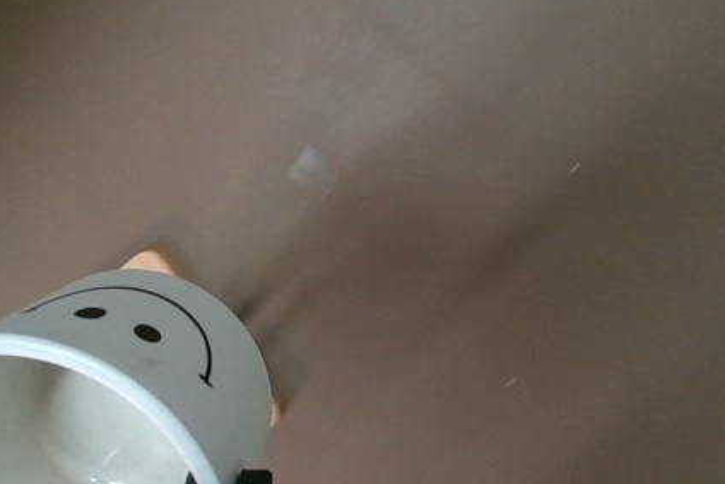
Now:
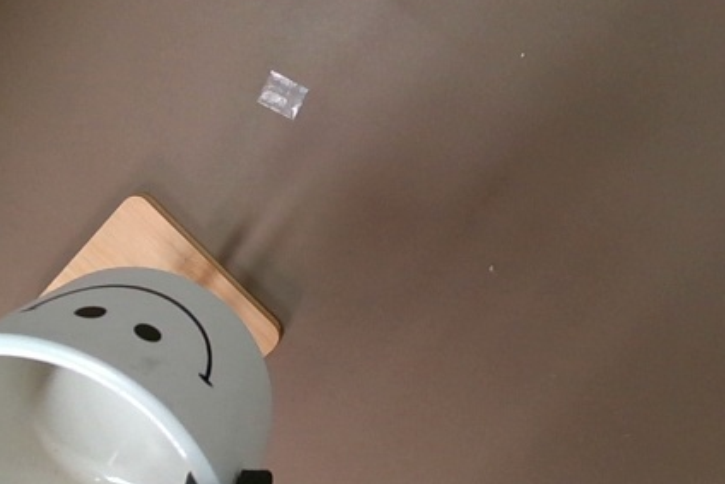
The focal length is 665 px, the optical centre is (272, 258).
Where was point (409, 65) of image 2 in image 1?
[452, 159]
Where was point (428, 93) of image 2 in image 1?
[469, 190]
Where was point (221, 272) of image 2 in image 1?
hidden
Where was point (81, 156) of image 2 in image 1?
[101, 200]
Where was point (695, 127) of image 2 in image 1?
out of view
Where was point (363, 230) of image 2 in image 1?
[381, 319]
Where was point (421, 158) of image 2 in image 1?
[452, 255]
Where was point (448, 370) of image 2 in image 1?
[452, 475]
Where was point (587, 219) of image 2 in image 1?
[621, 345]
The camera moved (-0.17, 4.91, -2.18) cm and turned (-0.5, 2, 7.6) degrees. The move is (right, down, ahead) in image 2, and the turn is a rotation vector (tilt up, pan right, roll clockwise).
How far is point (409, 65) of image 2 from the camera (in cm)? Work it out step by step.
Match in image 1: (452, 159)
Lens distortion: small
Corrected for the turn = (452, 159) rotated by (0.5, -2, -7.6) degrees = (413, 133)
Shift in y = 133 - 65 = 68 px
Pixels from centre = 133 - 258 = -125 px
Depth = (focal length * move down - pixels from centre * move ahead) / shift = (665 * 4.91 - (-125) * (-2.18)) / 68 = (3265.15 - 272.5) / 68 = 2992.65 / 68 = 44.0 cm
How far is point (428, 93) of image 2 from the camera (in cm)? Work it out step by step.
Match in image 1: (469, 190)
Lens distortion: small
Corrected for the turn = (469, 190) rotated by (0.5, -2, -7.6) degrees = (433, 161)
Shift in y = 161 - 93 = 68 px
Pixels from centre = 161 - 258 = -97 px
Depth = (focal length * move down - pixels from centre * move ahead) / shift = (665 * 4.91 - (-97) * (-2.18)) / 68 = (3265.15 - 211.46) / 68 = 3053.69 / 68 = 44.9 cm
